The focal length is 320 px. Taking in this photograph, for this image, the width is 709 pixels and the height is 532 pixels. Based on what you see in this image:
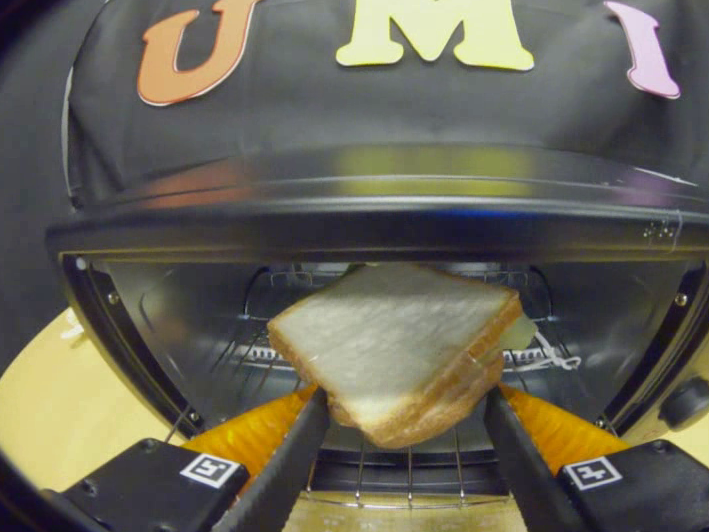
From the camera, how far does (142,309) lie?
12.8 cm

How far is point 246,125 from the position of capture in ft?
1.513

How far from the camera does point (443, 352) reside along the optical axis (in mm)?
126

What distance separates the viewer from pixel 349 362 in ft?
0.448

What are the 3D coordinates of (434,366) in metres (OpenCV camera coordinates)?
(0.031, 0.047, 0.123)

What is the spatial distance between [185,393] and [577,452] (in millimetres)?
188

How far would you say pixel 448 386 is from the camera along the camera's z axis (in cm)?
12.0

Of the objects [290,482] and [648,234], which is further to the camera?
[290,482]

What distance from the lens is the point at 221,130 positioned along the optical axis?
1.529ft

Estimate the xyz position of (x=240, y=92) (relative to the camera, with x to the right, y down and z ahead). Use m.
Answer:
(-0.210, -0.330, 0.443)

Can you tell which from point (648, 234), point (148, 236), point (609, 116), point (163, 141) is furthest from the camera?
point (163, 141)

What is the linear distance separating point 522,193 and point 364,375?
0.103 meters

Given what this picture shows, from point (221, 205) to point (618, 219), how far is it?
0.102 m

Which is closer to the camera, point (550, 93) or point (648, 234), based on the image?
point (648, 234)

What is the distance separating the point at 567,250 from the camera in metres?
0.066

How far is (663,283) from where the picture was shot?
0.259 feet

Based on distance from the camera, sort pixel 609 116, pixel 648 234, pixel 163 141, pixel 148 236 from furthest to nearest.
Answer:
1. pixel 163 141
2. pixel 609 116
3. pixel 148 236
4. pixel 648 234

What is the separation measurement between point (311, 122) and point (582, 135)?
0.446m

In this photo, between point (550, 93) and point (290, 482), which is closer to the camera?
point (290, 482)

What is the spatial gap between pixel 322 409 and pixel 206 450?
6.0 centimetres

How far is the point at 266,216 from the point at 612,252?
89 millimetres

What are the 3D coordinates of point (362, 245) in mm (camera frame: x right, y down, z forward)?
(2, -5, 74)

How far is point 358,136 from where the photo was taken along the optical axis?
45.0cm
